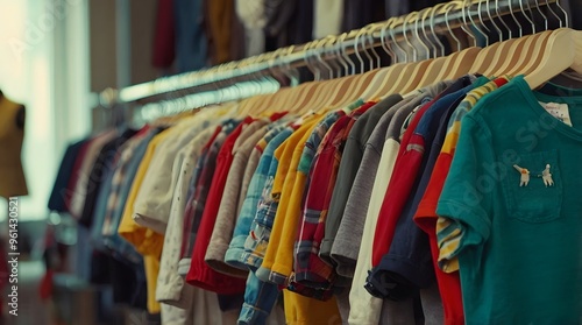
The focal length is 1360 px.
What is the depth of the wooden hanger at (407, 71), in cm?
228.3
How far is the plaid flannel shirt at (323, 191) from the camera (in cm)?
212.4
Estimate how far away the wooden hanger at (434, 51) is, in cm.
223.8
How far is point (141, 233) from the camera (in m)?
2.672
